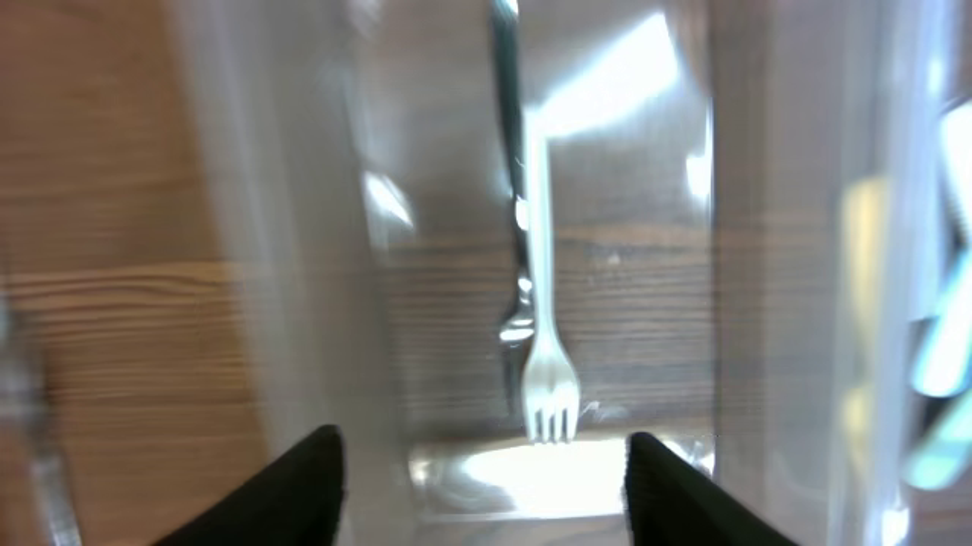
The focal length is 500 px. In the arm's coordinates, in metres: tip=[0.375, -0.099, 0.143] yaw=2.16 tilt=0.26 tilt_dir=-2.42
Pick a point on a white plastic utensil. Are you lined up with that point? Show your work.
White plastic utensil: pixel (552, 387)
Spot straight below the gripper: (497, 282)
Offset right in the picture ≈ 0.029 m
Offset up in the picture ≈ -0.056 m
Picture right, in the arm's axes = (cos(yaw), sin(yaw)) = (cos(2.16), sin(2.16)) = (-0.556, 0.831)
Picture up, in the arm's axes = (-sin(yaw), cos(yaw)) = (-0.831, -0.556)
Move = offset right × picture right + offset up × picture up = 0.029 × (-0.556, 0.831) + (-0.056) × (-0.831, -0.556) = (0.030, 0.055) m
Goal = tip + move = (0.375, -0.099) + (0.030, 0.055) = (0.405, -0.044) m
Length of the move = √(0.030² + 0.055²) = 0.063 m
Lined up (within 0.02 m)? 0.063 ≥ 0.02, so no
